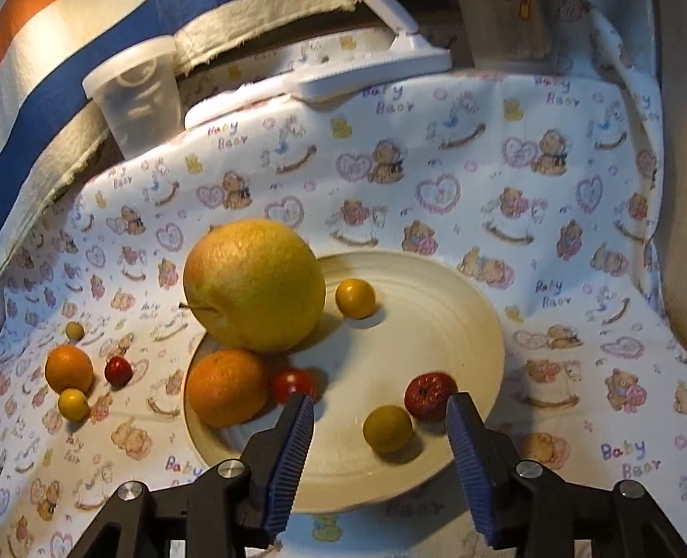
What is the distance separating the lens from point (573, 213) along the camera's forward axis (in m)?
0.236

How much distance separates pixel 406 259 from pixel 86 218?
0.353 meters

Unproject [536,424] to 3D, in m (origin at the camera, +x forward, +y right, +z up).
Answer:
(0.164, 0.106, -0.080)

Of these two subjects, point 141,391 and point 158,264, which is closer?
point 141,391

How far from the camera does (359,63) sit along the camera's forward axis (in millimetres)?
233

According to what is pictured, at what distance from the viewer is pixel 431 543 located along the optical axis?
0.401ft

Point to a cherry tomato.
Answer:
(292, 384)

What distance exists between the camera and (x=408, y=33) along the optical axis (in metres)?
0.246

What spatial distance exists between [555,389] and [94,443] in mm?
335

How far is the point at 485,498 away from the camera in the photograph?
6.3 cm

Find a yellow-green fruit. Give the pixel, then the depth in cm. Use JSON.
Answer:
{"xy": [388, 429], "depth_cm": 15.3}

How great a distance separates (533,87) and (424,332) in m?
0.202

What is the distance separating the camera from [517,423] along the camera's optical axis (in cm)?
16.9

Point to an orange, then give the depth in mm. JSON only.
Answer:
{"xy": [227, 387], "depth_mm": 176}

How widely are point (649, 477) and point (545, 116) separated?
25.4 centimetres

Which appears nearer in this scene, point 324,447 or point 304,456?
point 304,456

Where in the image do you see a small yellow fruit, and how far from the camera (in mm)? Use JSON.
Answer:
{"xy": [355, 298], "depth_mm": 240}

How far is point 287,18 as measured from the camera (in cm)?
28.8

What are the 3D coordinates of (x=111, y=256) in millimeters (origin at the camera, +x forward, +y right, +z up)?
(364, -281, 32)

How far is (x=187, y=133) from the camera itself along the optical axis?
0.931ft

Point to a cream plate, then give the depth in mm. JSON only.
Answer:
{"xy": [438, 317], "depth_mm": 225}

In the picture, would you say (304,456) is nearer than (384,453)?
Yes

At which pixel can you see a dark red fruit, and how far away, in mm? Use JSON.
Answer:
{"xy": [430, 396], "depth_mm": 162}
